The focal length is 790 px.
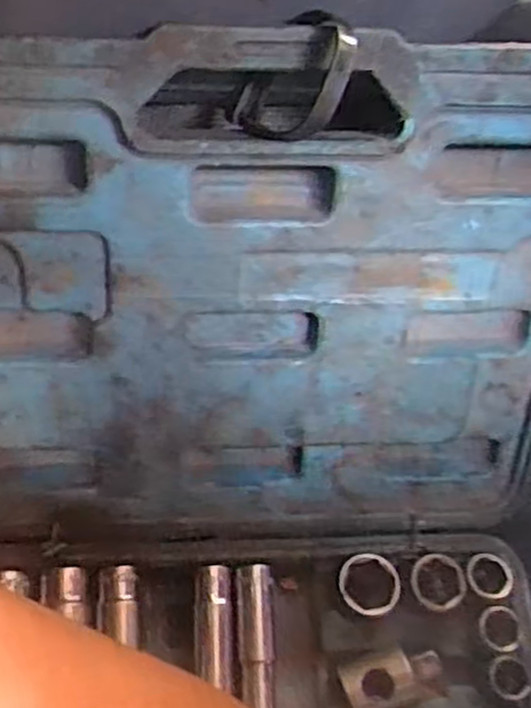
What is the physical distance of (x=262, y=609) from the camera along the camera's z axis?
1.054 feet

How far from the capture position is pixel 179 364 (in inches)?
11.82

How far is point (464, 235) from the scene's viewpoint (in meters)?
0.296

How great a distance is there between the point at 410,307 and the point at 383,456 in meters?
0.069

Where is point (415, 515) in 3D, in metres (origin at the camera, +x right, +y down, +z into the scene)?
(0.065, 0.071, 0.347)

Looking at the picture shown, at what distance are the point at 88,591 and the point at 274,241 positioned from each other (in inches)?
6.35

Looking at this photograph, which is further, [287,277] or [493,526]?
[493,526]

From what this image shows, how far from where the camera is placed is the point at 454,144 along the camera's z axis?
0.283 meters

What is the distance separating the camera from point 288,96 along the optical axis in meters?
0.278

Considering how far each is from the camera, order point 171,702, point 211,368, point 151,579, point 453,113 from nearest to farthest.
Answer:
point 171,702, point 453,113, point 211,368, point 151,579

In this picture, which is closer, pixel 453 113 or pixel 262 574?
pixel 453 113

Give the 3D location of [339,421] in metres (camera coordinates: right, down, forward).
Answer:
(0.029, 0.028, 0.324)

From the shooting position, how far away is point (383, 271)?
29.9cm

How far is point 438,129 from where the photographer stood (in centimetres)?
27.8

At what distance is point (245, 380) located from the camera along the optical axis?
0.306 metres

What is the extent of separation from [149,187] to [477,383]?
153 mm

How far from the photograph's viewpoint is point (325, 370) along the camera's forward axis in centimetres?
31.0

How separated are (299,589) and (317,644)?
0.077 ft

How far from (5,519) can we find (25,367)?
2.70 inches

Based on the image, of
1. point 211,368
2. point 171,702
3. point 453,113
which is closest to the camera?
point 171,702

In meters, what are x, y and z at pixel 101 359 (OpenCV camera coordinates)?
(-0.063, 0.003, 0.296)

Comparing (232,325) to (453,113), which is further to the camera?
(232,325)

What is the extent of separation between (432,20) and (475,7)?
1.4 centimetres
